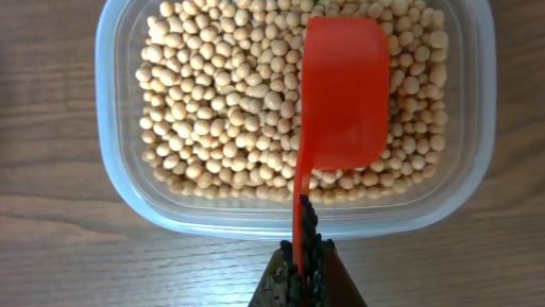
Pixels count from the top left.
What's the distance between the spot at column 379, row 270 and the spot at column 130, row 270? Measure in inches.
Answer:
It's about 6 in.
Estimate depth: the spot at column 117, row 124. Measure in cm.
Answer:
Close to 15 cm.
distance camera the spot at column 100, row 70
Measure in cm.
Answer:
The camera is 14 cm from the spot at column 100, row 70.
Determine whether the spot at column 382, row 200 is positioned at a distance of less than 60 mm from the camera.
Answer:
no
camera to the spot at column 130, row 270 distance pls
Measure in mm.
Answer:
228 mm, roughly.
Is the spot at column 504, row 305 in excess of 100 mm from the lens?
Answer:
yes
